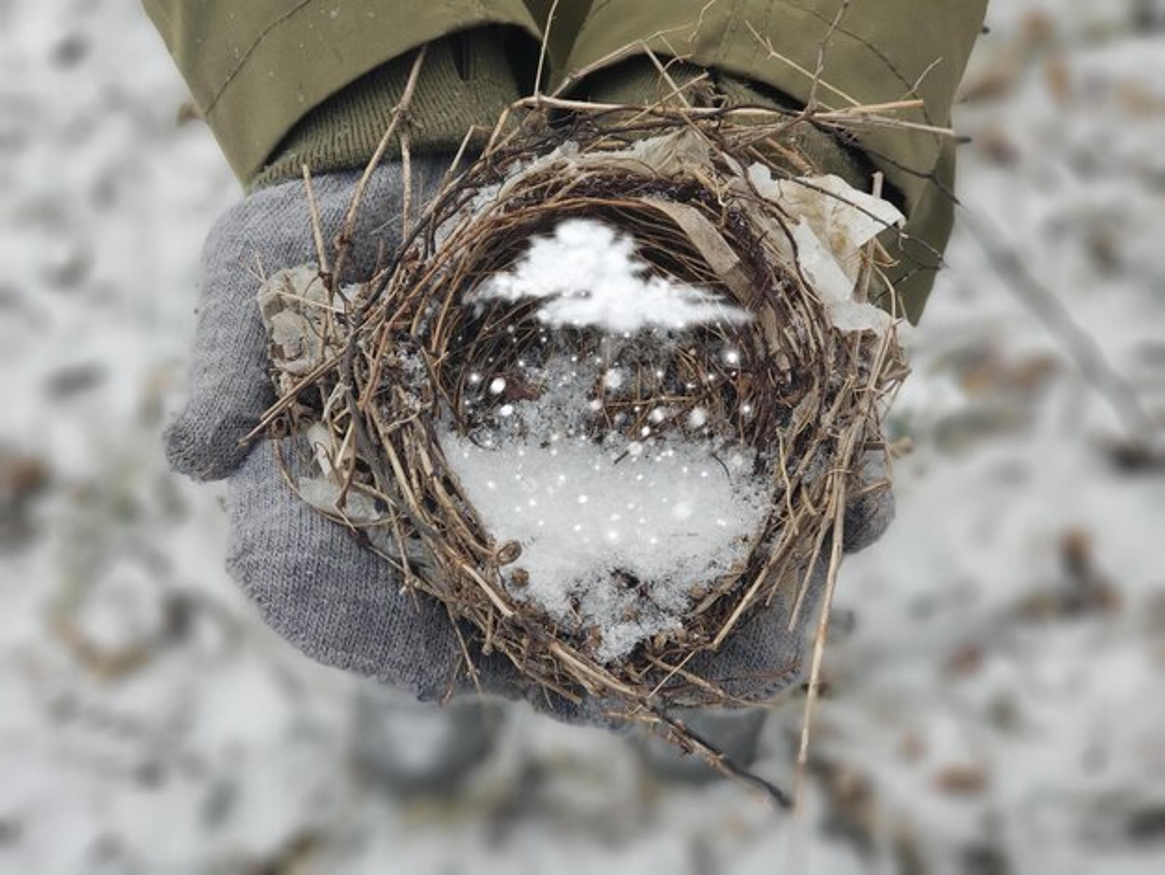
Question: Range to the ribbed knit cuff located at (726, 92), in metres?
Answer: The estimated depth of the ribbed knit cuff located at (726, 92) from the camera is 0.48 m.

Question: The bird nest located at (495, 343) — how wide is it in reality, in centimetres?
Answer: The physical width of the bird nest located at (495, 343) comes out to 15 cm.

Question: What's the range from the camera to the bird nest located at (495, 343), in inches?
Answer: The camera sees the bird nest located at (495, 343) at a depth of 18 in.

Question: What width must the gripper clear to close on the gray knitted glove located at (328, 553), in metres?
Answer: A gripper closing on the gray knitted glove located at (328, 553) needs an opening of about 0.12 m.

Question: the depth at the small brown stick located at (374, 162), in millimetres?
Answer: The small brown stick located at (374, 162) sits 443 mm from the camera.

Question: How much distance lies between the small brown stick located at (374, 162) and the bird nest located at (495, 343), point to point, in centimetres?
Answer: The estimated distance from the bird nest located at (495, 343) to the small brown stick located at (374, 162) is 5 cm.

